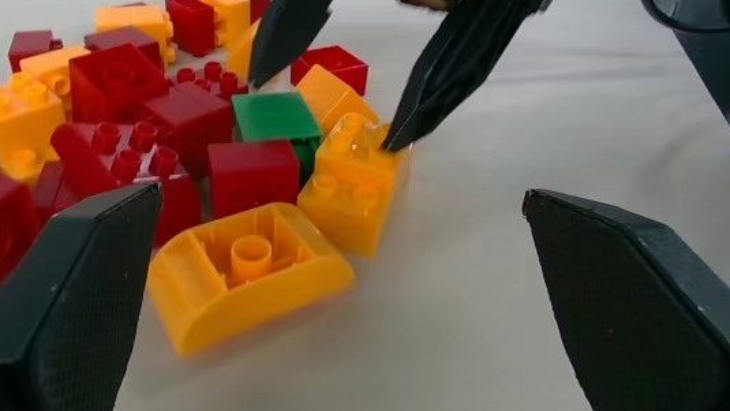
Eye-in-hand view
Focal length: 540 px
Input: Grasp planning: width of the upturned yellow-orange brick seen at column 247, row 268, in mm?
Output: 34 mm
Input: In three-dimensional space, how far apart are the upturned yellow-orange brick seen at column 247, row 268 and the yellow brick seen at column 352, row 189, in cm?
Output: 5.3 cm
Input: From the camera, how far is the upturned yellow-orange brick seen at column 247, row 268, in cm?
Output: 15.7 cm
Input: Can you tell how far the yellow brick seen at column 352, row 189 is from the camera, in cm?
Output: 19.2 cm
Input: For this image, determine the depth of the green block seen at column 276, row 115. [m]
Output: 0.212 m
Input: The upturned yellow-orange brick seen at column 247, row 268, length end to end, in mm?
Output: 55 mm
